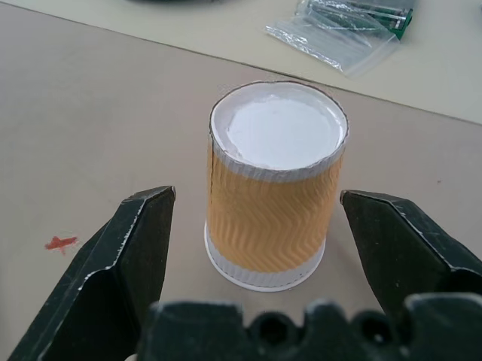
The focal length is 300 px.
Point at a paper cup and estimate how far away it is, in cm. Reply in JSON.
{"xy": [279, 134], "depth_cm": 11.6}
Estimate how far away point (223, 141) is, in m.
0.11
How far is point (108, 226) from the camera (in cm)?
6.7
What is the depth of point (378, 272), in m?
0.08
